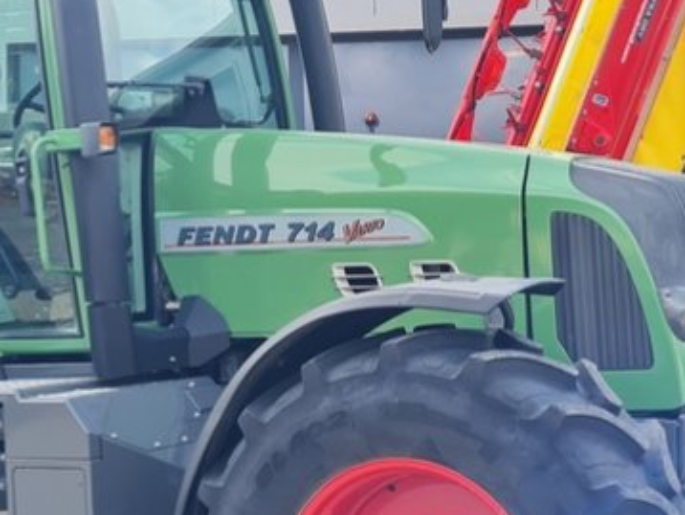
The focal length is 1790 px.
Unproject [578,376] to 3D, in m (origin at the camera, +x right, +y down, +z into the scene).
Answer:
(0.55, 0.28, 4.18)

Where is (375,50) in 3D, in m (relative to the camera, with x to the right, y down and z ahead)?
(0.20, -1.20, 10.44)

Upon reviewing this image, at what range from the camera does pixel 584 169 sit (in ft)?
16.1

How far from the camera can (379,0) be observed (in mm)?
10288

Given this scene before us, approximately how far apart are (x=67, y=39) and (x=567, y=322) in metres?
1.61

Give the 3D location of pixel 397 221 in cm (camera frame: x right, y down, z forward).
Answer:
(15, -10, 499)

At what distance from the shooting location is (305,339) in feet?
15.0

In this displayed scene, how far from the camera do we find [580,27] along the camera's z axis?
25.1 feet

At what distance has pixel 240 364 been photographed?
208 inches

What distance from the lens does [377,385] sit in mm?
4267

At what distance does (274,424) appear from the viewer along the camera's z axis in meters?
4.40

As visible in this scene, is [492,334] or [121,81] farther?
[121,81]

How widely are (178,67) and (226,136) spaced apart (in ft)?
1.26

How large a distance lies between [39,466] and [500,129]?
512 cm

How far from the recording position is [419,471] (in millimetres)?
4289

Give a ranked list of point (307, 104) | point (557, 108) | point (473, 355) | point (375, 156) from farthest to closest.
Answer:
point (557, 108)
point (307, 104)
point (375, 156)
point (473, 355)

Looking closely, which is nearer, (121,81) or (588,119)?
(121,81)

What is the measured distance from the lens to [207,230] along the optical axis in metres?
5.23

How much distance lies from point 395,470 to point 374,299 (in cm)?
41

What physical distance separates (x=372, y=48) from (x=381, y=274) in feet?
18.3

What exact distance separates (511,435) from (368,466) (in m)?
0.40

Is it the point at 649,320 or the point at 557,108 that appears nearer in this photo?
the point at 649,320

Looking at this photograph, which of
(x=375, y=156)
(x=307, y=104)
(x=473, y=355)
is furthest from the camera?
(x=307, y=104)
